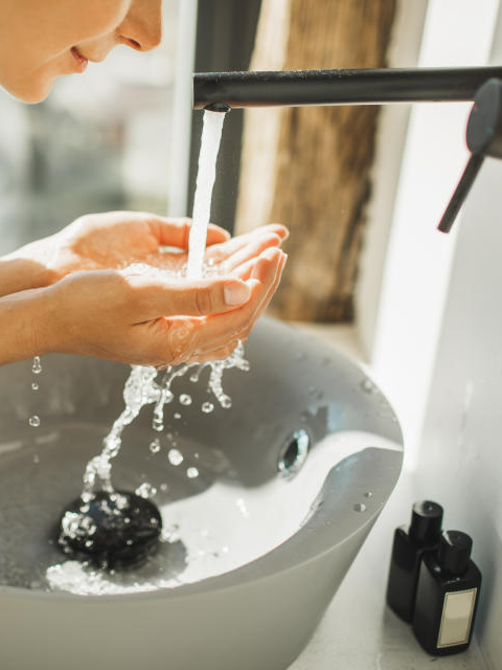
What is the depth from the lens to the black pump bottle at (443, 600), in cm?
67.6
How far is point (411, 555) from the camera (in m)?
0.710
